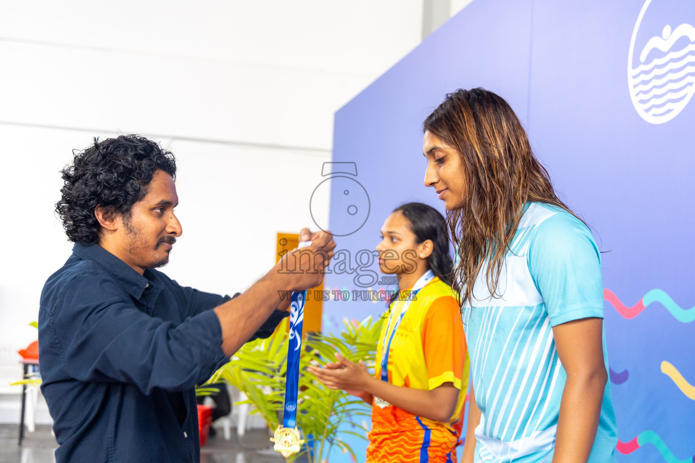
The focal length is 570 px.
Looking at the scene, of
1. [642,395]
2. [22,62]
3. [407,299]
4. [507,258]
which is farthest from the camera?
[22,62]

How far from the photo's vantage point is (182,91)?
6.55 m

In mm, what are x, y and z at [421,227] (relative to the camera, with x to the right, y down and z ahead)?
(281, -16, 2152)

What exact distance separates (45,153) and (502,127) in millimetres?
6318

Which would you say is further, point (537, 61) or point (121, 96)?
point (121, 96)

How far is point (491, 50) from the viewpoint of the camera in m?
2.55

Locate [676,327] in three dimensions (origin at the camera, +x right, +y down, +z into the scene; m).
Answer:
(0.88, 0.26, 1.52)

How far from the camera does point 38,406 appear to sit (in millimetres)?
6121

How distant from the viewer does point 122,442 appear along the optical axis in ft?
3.93

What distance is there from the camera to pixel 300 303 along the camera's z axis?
1.48m

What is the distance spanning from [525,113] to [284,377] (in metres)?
1.71

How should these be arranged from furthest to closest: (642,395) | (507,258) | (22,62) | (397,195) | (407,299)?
(22,62) → (397,195) → (407,299) → (642,395) → (507,258)

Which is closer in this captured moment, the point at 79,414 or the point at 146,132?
the point at 79,414

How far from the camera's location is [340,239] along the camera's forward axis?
4379 millimetres

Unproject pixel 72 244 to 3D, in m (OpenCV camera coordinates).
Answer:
(-2.88, 0.13, 5.93)

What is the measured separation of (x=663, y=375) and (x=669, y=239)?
376mm

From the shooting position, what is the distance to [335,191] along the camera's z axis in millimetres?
4824

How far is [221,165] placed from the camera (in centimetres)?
670

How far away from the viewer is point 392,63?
7.09 meters

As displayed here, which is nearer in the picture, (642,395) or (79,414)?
(79,414)

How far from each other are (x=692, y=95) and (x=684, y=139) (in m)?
0.12

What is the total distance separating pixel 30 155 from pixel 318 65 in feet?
11.3

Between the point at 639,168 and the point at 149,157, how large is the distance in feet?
4.57
